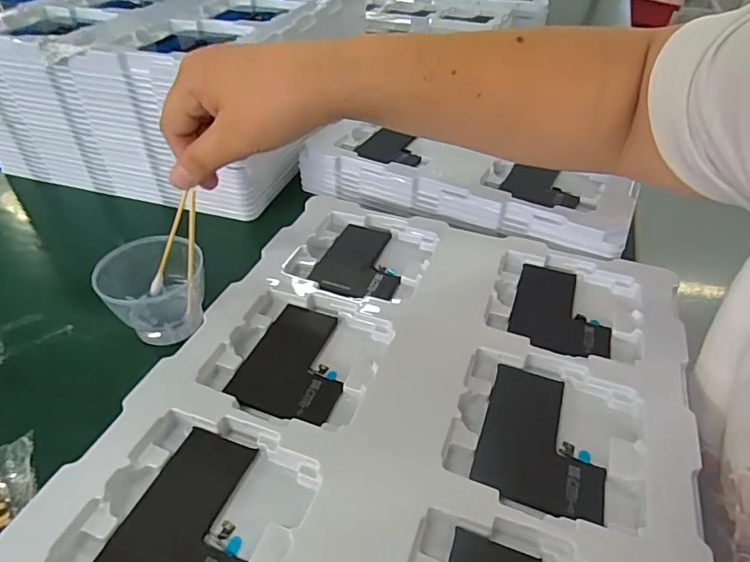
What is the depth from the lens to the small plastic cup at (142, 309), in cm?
32.5
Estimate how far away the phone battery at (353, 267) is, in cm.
36.2
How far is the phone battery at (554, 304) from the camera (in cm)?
32.4
